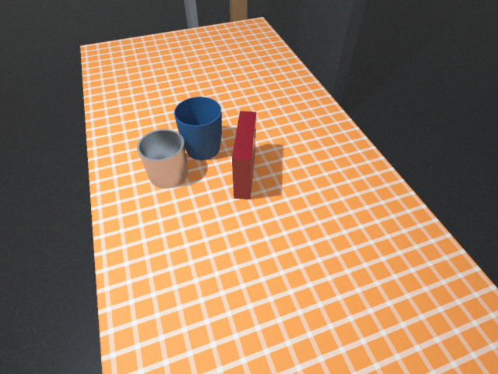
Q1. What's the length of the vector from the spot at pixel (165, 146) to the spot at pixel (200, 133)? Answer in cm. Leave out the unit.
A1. 8.4

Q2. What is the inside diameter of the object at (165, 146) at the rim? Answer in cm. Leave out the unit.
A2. 7.6

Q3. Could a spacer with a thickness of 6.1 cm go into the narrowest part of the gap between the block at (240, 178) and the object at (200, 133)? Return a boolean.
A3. False

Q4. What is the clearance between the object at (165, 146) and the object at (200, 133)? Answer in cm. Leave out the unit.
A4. 0.9

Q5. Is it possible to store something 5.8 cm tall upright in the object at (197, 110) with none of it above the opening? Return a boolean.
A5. True

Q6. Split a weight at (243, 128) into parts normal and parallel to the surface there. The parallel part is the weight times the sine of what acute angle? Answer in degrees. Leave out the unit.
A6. 0

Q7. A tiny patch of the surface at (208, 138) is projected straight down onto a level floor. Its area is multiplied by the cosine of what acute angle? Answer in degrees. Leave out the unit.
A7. 86

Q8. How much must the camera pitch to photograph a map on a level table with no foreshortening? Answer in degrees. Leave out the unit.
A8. 40

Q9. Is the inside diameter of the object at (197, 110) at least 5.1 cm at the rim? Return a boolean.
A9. True

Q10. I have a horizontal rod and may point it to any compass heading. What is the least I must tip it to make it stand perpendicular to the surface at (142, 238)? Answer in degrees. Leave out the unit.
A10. 90

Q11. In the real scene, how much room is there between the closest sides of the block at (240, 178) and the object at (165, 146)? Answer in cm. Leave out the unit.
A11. 9.4

